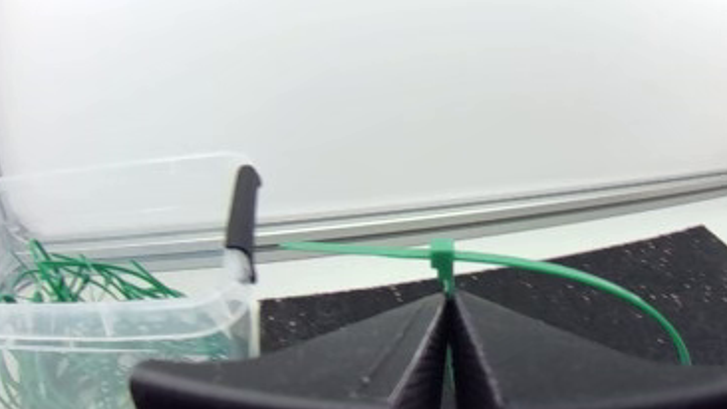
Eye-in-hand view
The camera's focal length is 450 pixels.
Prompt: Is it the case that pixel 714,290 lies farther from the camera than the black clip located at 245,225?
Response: Yes

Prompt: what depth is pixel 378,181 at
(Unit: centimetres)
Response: 55.5 centimetres

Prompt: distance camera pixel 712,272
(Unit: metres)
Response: 0.431 metres

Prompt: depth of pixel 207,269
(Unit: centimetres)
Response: 50.4 centimetres

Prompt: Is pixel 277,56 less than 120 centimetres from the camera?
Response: Yes

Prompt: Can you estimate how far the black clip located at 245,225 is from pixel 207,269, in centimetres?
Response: 28.6 centimetres

